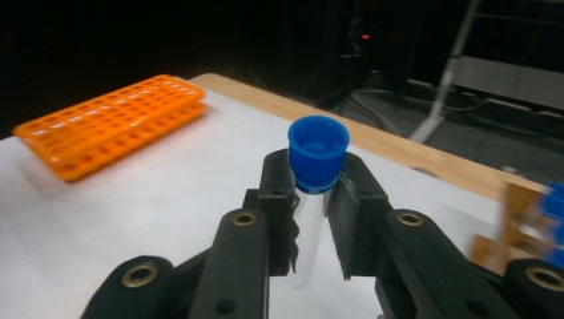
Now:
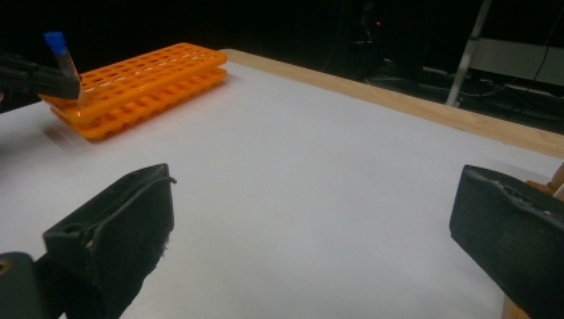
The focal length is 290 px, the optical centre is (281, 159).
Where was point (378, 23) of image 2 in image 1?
[365, 36]
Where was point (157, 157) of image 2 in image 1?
[131, 201]
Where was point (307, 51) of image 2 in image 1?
[295, 64]
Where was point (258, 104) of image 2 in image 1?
[234, 141]
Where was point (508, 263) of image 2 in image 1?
on the gripper
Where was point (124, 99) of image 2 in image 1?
[100, 141]
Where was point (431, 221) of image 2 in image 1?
hidden
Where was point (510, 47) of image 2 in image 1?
[489, 65]
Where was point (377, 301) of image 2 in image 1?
out of view
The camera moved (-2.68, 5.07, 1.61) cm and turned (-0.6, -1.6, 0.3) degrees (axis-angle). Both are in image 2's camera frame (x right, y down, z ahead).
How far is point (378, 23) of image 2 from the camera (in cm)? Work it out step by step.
Same point in image 1: (365, 36)
Lens distortion: small
Without the rotation = (365, 36) rotated by (0.6, 1.6, -0.3) degrees = (374, 31)
Parallax in y = 31 - 23 = 8 px, too small to triangulate
Estimated depth: about 189.7 cm
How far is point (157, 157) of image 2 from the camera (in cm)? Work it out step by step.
Same point in image 1: (131, 201)
Lens distortion: small
Without the rotation = (131, 201) rotated by (0.6, 1.6, -0.3) degrees = (142, 198)
Parallax in y = 198 - 157 = 41 px
Pixels from centre = 198 - 159 = 39 px
Depth = (focal length * move down - pixels from centre * move ahead) / parallax = (290 * 5.07 - 39 * 1.61) / 41 = (1470.3 - 62.79) / 41 = 1407.51 / 41 = 34.3 cm
